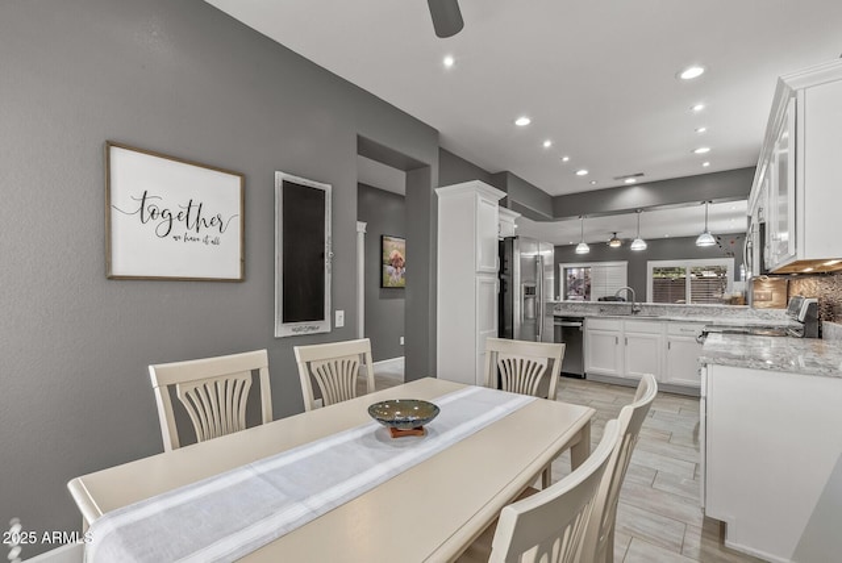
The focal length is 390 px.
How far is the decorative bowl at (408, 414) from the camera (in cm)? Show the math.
Opposite edges: (368, 413), (439, 413)
Physical span ≈ 25.5 cm
Span in the image = 439 - 368 = 71 px
Distance from the camera = focal length · physical span / span in the image = 390 · 25.5 / 71 = 140.1 cm
